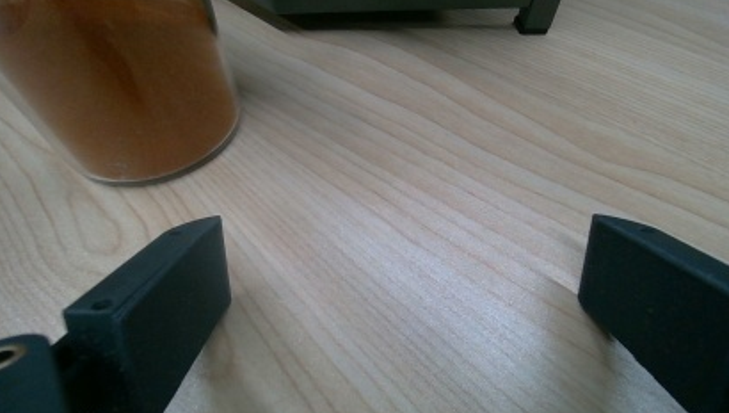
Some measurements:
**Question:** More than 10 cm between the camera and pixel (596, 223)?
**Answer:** No

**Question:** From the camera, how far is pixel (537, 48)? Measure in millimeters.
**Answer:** 132 mm

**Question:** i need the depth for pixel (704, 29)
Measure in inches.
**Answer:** 5.6 in

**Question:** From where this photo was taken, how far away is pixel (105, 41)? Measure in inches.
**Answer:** 2.7 in

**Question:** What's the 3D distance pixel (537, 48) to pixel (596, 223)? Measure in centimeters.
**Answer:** 9.2 cm

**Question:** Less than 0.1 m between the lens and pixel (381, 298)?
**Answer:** Yes

